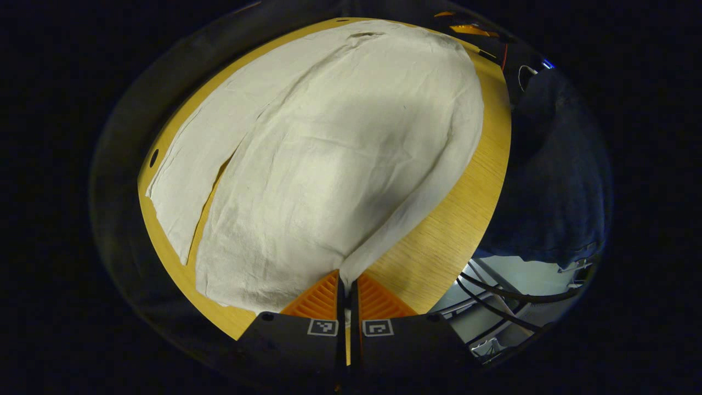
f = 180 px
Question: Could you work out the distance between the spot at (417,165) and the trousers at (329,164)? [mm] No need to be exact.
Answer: 75 millimetres

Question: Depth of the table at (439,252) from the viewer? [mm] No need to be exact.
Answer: 140 millimetres

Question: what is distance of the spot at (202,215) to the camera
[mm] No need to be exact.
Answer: 169 millimetres

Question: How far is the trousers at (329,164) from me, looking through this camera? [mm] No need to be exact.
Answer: 145 millimetres

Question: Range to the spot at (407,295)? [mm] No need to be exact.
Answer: 140 millimetres

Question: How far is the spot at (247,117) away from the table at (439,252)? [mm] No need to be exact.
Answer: 272 millimetres

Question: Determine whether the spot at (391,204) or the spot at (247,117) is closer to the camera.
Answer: The spot at (391,204)

